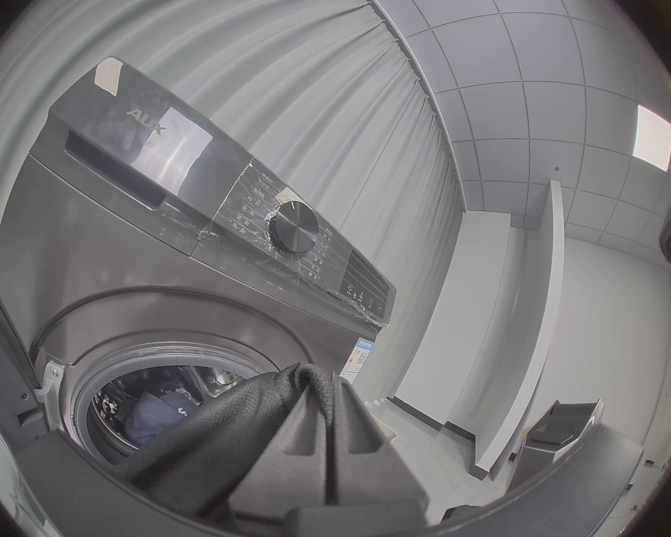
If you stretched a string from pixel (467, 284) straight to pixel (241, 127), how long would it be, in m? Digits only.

2.78

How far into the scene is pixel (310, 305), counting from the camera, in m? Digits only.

0.26

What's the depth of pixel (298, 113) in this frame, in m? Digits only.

0.74

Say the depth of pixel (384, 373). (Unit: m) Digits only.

1.82

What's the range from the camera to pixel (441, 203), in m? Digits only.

2.00

